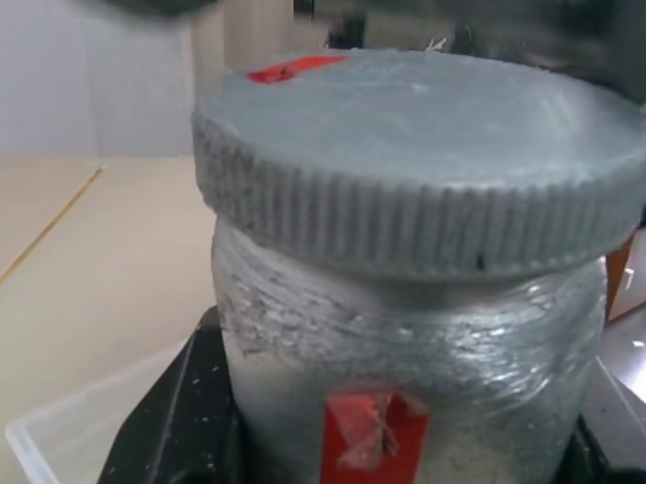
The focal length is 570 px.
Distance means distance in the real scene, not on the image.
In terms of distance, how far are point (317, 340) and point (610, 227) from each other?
0.099 ft

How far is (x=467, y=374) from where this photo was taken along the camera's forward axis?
0.054 metres

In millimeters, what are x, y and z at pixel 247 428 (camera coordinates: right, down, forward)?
(-9, 21, 64)

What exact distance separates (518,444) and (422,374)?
14mm

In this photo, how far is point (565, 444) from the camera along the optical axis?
6.3 centimetres

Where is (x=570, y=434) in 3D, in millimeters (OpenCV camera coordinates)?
(28, 22, 63)

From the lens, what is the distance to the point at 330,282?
5.4 centimetres

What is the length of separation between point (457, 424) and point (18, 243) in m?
0.499

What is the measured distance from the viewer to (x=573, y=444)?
0.063 m

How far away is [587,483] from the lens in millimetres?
60

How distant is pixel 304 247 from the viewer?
0.053m

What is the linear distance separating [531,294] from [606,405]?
0.023m

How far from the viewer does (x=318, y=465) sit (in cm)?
5.9

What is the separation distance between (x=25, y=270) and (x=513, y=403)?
45.2cm

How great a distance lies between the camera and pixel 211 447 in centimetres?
5.9

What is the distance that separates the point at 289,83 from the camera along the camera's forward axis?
6.5 centimetres

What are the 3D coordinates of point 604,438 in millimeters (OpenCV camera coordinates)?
(31, 22, 61)

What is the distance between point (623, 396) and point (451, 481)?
0.025 m
